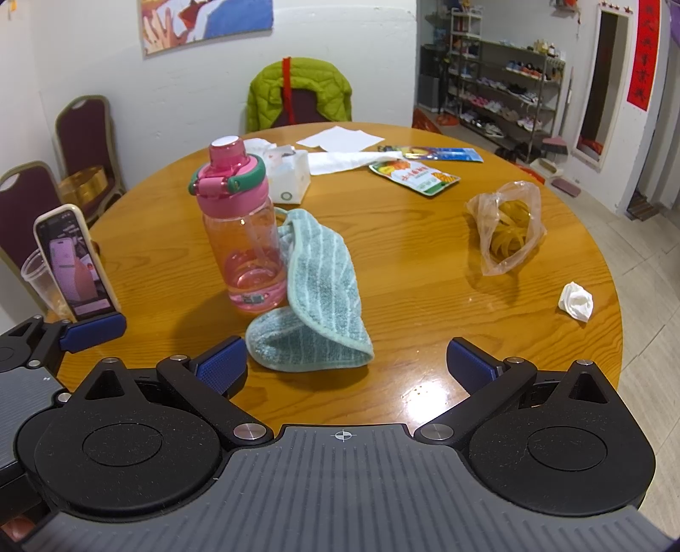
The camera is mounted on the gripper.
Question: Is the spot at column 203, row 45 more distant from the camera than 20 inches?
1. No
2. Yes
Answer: 2. Yes

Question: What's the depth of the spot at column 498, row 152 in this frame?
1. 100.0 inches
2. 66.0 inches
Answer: 1. 100.0 inches

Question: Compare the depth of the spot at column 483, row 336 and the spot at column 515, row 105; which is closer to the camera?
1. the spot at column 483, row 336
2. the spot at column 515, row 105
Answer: 1. the spot at column 483, row 336

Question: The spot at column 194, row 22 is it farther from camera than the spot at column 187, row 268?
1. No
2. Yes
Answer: 2. Yes

